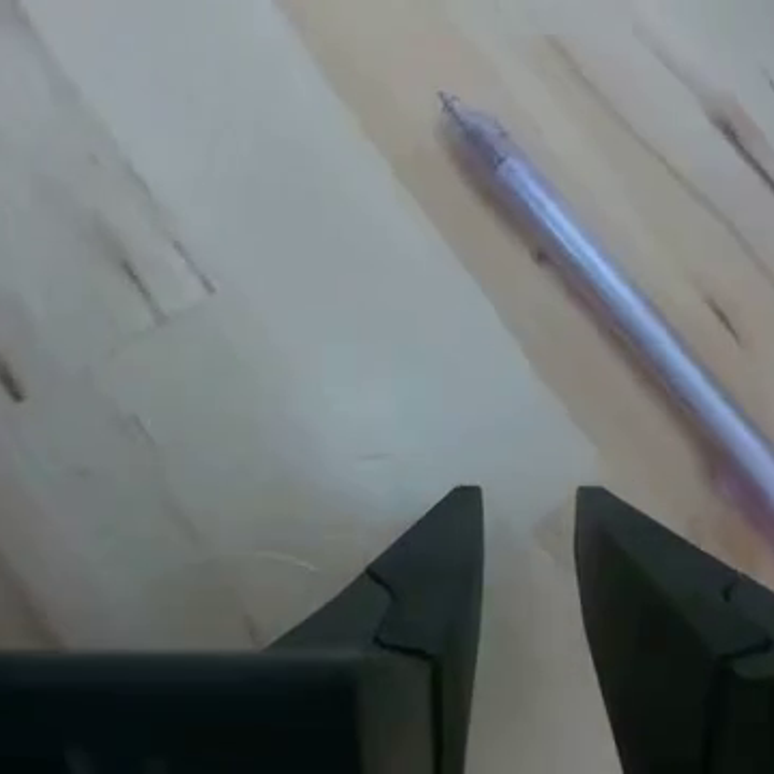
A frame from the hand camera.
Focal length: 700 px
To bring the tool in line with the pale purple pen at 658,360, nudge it right.
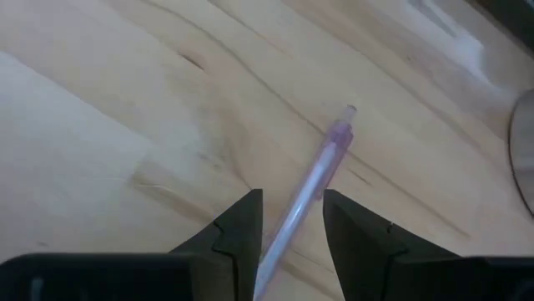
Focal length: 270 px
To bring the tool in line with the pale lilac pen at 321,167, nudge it right.
